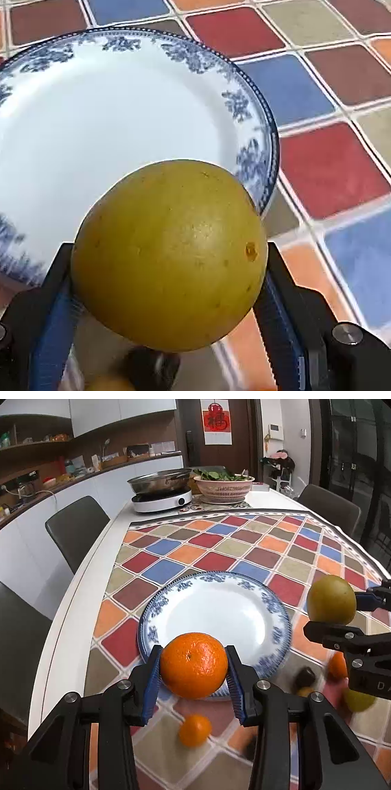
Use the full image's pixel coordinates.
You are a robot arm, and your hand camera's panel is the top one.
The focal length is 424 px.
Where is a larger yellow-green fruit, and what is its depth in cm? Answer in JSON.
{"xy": [170, 254], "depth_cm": 8.3}
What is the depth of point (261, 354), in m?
0.191
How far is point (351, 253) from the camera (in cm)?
22.5
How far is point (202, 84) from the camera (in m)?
0.298
